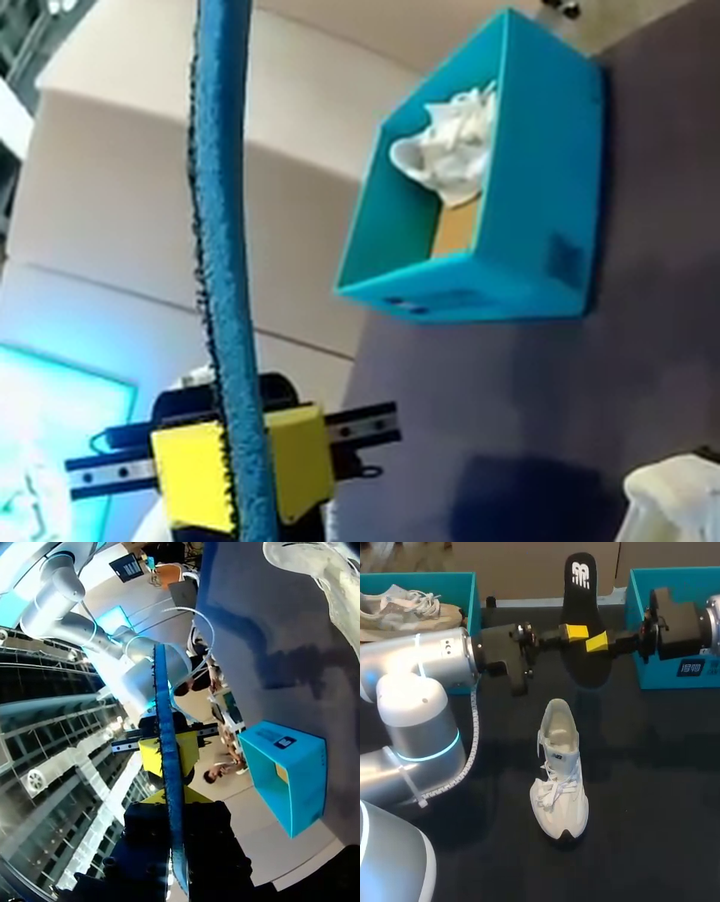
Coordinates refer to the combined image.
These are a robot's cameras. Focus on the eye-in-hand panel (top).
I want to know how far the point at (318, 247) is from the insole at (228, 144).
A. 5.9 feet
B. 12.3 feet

A.

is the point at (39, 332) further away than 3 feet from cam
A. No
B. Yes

B.

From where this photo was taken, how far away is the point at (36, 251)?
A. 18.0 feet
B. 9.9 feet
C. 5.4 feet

C.

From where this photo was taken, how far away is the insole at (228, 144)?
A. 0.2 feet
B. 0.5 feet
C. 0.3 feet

C.

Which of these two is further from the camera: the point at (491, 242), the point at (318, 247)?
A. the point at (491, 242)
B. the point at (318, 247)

B.

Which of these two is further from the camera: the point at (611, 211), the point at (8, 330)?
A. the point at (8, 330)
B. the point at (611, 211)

A.

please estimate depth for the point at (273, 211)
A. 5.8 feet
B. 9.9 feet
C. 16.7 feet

A.

